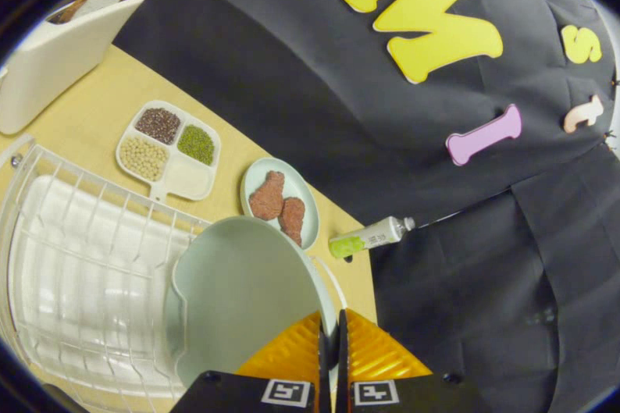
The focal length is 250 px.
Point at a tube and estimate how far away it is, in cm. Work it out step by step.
Location: (370, 236)
Edge pixels: (330, 250), (415, 222)
Size in the image = sqrt((415 - 330)^2 + (250 - 222)^2) = 89 px
Actual size ≈ 20.7 cm
Depth = focal length * actual size / size in the image = 250 * 20.7 / 89 = 58.1 cm
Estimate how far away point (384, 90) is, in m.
0.511
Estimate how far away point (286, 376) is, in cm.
7.3
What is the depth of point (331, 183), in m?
0.780
